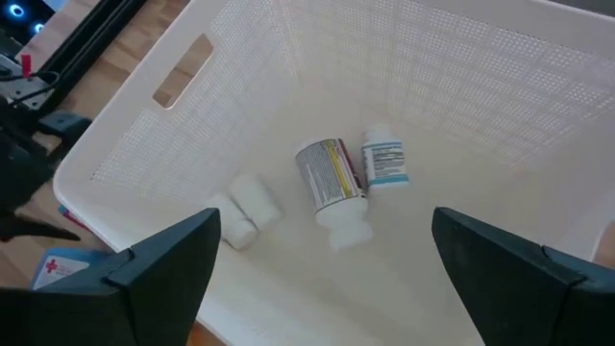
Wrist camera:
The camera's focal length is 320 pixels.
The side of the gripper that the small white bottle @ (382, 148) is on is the right.
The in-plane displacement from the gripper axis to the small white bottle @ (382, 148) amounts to 0.083 m to the right and 0.052 m down.
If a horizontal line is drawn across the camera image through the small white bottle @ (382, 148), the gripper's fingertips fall below it.
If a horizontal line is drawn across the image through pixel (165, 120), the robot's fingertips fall below it.
